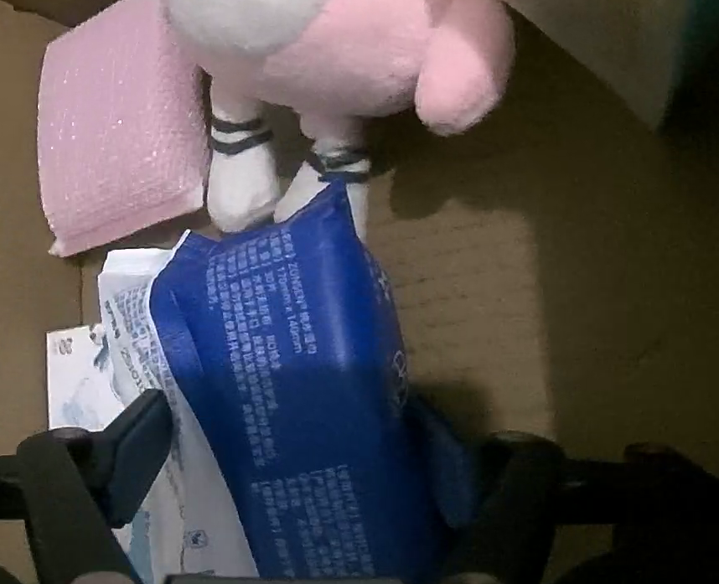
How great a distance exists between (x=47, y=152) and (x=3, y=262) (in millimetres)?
49

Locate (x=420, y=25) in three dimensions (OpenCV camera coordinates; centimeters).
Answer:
(1.4, -5.5, 12.1)

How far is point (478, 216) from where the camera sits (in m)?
0.164

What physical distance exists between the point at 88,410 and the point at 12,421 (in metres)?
0.031

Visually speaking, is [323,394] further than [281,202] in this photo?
No

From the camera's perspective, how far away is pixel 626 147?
0.146 metres

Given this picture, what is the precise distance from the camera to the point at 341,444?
122 millimetres

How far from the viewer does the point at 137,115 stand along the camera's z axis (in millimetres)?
201

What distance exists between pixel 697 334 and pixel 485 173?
0.229ft

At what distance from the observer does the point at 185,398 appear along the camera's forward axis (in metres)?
0.134

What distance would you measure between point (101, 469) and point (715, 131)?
0.153 meters

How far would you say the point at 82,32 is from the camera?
22.1cm

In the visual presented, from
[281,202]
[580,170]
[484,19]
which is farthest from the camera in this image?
[281,202]

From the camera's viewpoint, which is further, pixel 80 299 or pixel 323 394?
pixel 80 299

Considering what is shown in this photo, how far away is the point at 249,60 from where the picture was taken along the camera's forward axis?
0.439 ft

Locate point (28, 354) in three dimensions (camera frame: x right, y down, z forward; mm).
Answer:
(-122, 24, 209)

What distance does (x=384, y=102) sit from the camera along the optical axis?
0.454 ft

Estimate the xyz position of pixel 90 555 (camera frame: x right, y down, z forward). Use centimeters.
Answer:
(-3.0, 3.1, 6.2)

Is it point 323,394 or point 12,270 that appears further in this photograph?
point 12,270

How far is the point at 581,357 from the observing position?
14.8cm

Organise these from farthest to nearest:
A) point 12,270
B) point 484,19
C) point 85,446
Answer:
point 12,270 → point 484,19 → point 85,446

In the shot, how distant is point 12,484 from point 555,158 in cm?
14.1

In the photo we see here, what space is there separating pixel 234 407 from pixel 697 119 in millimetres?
130
